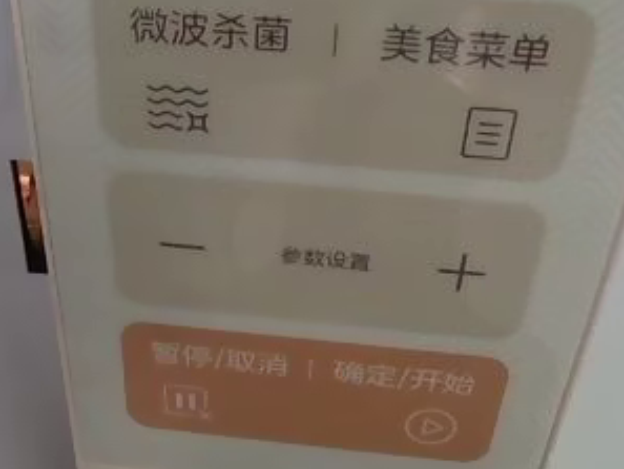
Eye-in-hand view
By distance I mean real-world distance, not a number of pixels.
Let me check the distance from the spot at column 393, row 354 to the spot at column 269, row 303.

0.8 in

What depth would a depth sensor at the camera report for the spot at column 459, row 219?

4.3 in

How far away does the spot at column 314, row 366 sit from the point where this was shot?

5.0 in

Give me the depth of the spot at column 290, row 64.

3.9 in

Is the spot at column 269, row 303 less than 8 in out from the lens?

Yes

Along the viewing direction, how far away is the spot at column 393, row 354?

4.9 in

